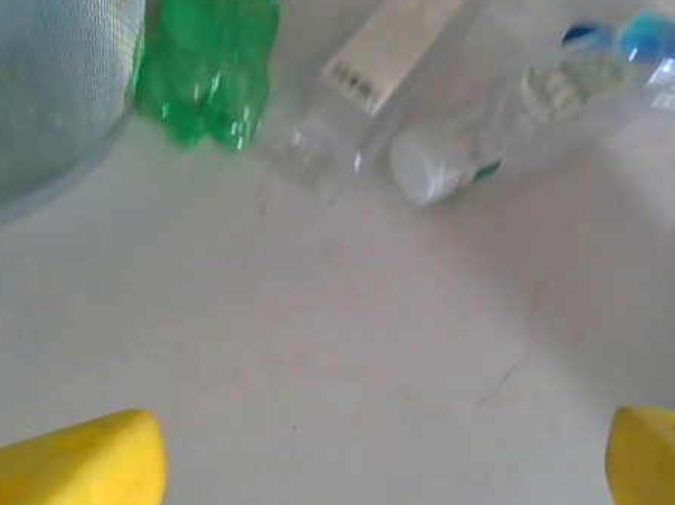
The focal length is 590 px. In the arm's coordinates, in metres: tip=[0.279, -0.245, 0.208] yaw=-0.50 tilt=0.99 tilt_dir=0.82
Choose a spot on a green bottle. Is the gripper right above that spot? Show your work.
Green bottle: at (205, 54)
Going straight down, the gripper lands at: (232, 500)
Gap right in the picture ≈ -0.041 m
Gap up in the picture ≈ 0.182 m
Picture right, in the arm's axes = (cos(yaw), sin(yaw)) = (cos(-0.50), sin(-0.50)) = (0.878, -0.479)
Picture up, in the arm's axes = (-sin(yaw), cos(yaw)) = (0.479, 0.878)
Move = gap right × picture right + gap up × picture up = -0.041 × (0.878, -0.479) + 0.182 × (0.479, 0.878) = (0.051, 0.179) m
Target = tip + move = (0.279, -0.245) + (0.051, 0.179) = (0.330, -0.066) m
Distance to move = √(0.051² + 0.179²) = 0.186 m
Lined up (within 0.02 m)? 0.186 ≥ 0.02, so no
